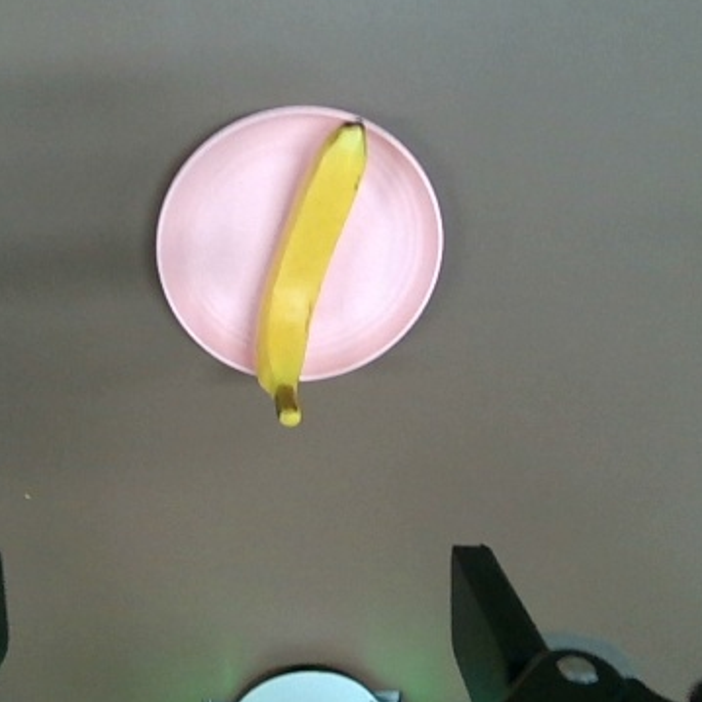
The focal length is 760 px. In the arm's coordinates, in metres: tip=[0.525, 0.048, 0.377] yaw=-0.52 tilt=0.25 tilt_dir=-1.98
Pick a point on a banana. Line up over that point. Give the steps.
Banana: pixel (327, 188)
Going straight down, the gripper lands at: (240, 172)
Offset right in the image ≈ 0.056 m
Offset up in the image ≈ -0.006 m
Image right, in the arm's axes = (cos(yaw), sin(yaw)) = (cos(-0.52), sin(-0.52)) = (0.868, -0.497)
Image up, in the arm's axes = (-sin(yaw), cos(yaw)) = (0.497, 0.868)
Move = offset right × image right + offset up × image up = 0.056 × (0.868, -0.497) + (-0.006) × (0.497, 0.868) = (0.046, -0.033) m
Target = tip + move = (0.525, 0.048) + (0.046, -0.033) = (0.571, 0.015) m
Length of the move = √(0.046² + (-0.033)²) = 0.057 m
Lined up before moving (within 0.02 m)? 0.057 ≥ 0.02, so no
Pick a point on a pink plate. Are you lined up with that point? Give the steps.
Pink plate: pixel (227, 202)
Going straight down, the gripper lands at: (240, 172)
Offset right in the image ≈ -0.010 m
Offset up in the image ≈ -0.022 m
Image right, in the arm's axes = (cos(yaw), sin(yaw)) = (cos(-0.52), sin(-0.52)) = (0.868, -0.497)
Image up, in the arm's axes = (-sin(yaw), cos(yaw)) = (0.497, 0.868)
Move = offset right × image right + offset up × image up = -0.010 × (0.868, -0.497) + (-0.022) × (0.497, 0.868) = (-0.020, -0.014) m
Target = tip + move = (0.525, 0.048) + (-0.020, -0.014) = (0.505, 0.034) m
Length of the move = √((-0.020)² + (-0.014)²) = 0.024 m
Lined up (within 0.02 m)? 0.024 ≥ 0.02, so no
